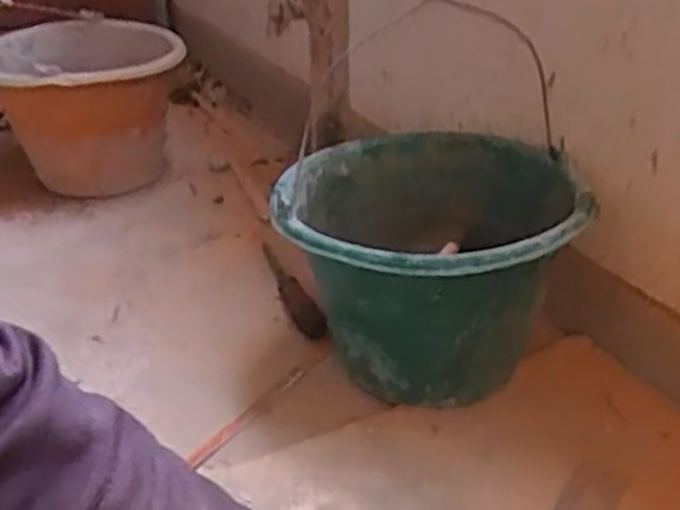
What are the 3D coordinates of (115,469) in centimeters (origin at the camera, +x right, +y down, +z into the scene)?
(-7.5, 7.3, 28.2)

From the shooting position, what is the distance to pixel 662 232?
2.310ft

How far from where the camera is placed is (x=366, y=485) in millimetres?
642

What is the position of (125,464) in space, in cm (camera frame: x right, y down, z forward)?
(-7.3, 7.2, 28.8)

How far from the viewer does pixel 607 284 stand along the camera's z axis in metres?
0.763

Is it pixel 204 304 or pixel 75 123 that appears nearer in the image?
pixel 204 304

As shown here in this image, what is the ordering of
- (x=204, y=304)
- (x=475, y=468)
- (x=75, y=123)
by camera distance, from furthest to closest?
(x=75, y=123), (x=204, y=304), (x=475, y=468)

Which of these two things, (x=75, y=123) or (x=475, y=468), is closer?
(x=475, y=468)

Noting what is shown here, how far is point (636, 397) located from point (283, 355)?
0.332 meters

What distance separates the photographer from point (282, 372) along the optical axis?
78.8 centimetres

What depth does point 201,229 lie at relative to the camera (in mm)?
1059

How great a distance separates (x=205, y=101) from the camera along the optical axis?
1.408 metres

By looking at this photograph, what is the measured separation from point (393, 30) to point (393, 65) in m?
0.054

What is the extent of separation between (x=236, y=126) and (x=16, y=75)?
36.3cm

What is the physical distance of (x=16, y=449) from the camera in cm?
27.1

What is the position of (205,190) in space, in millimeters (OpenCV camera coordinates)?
(-179, -84, 1164)

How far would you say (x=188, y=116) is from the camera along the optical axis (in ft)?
4.494

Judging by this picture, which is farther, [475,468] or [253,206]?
[253,206]

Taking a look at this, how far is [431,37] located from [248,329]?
1.293 feet

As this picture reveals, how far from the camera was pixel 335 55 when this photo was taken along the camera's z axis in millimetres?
926

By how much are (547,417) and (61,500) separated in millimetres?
534

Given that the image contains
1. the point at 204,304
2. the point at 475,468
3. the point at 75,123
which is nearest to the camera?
the point at 475,468

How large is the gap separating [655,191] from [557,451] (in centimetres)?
23.3
